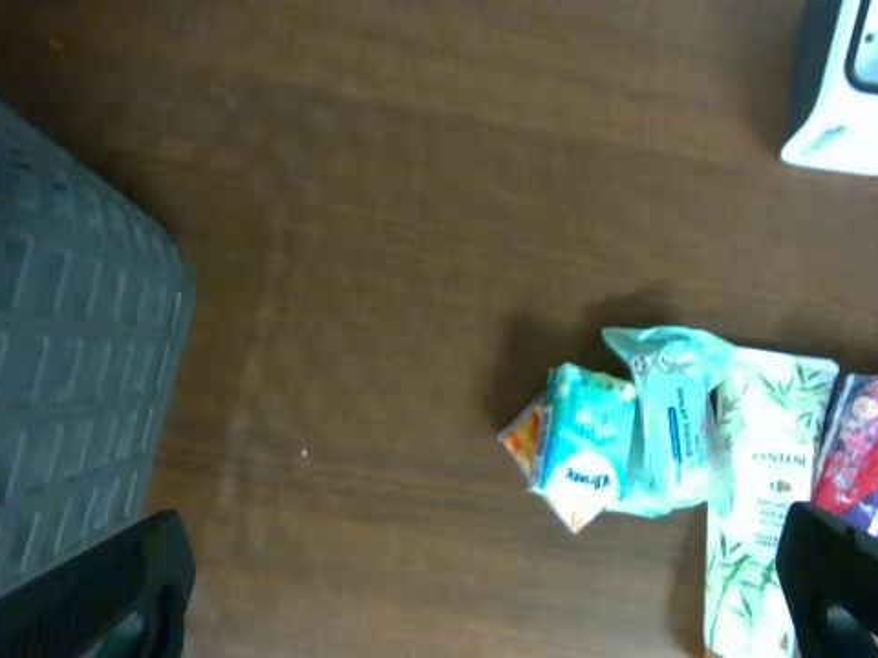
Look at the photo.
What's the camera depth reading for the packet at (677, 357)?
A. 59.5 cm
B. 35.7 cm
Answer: B
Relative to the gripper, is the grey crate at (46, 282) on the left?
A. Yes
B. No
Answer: A
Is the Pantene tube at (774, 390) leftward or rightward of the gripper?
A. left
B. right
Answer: B
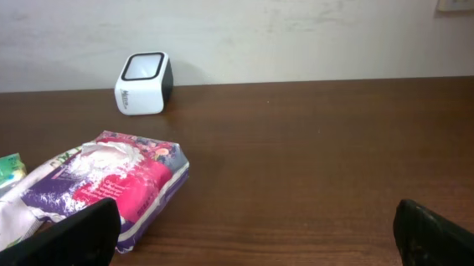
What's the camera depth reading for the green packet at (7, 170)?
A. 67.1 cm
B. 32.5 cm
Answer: B
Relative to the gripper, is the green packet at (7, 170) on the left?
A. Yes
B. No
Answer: A
